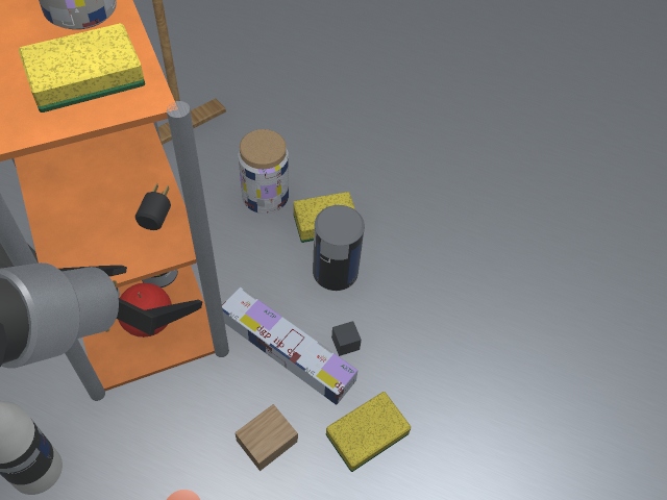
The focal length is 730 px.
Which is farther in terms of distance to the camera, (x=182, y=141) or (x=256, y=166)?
(x=256, y=166)

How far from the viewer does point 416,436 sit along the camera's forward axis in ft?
3.022

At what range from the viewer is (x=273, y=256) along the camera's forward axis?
1.065 m

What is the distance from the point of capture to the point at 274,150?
1024 millimetres

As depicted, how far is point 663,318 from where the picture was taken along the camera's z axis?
1.036 meters

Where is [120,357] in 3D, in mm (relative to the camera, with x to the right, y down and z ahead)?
(-280, 142, 955)

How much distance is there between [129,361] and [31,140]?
0.442 meters

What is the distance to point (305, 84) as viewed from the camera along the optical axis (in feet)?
4.168

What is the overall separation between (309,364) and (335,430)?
9.1cm

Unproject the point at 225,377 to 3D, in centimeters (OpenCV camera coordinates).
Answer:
(-14.2, 16.8, 95.5)

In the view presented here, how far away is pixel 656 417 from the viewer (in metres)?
0.951

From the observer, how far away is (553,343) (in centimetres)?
100.6

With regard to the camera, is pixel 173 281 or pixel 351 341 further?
pixel 173 281

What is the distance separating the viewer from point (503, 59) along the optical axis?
133.1 cm

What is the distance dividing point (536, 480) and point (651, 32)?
0.932m

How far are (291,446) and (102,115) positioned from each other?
19.27 inches

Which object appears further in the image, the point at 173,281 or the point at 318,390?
the point at 173,281
